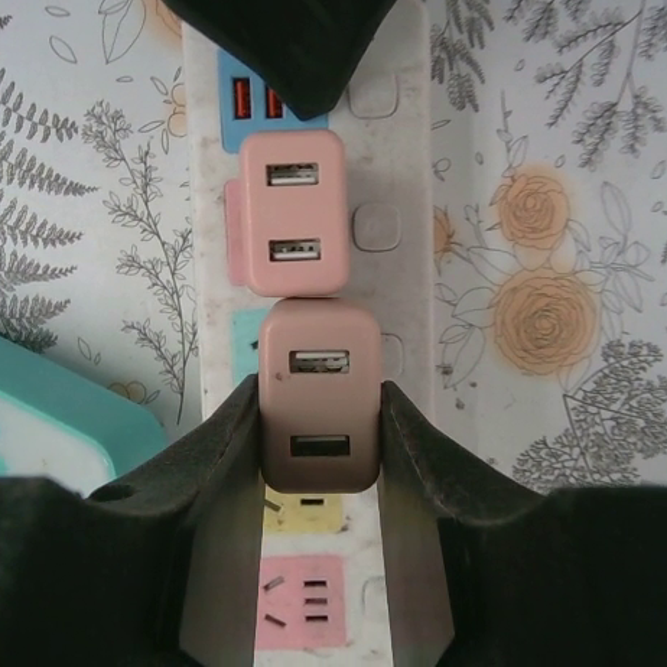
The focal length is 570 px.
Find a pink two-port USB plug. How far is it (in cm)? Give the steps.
Position in the image: (288, 218)
Endpoints: (283, 131), (290, 297)
Span in the image = sqrt((290 - 283)**2 + (297 - 131)**2) = 166 px
Physical span ~ 3.9 cm
Depth = focal length * physical span / span in the image = 570 * 3.9 / 166 = 13.4 cm
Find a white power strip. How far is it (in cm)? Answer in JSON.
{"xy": [380, 121], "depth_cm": 17.8}
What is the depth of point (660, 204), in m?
0.21
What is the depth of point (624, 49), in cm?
20.5
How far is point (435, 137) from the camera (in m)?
0.21
